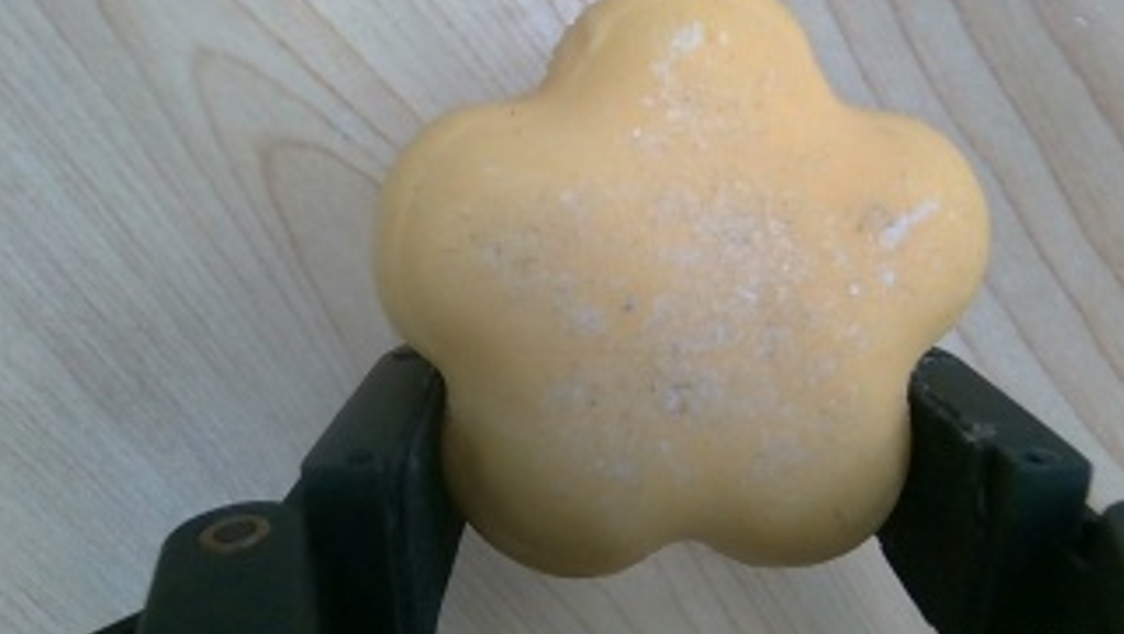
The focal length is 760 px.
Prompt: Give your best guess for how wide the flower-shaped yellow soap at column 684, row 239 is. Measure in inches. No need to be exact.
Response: 2 inches

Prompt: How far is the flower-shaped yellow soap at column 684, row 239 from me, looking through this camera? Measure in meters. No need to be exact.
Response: 0.07 meters

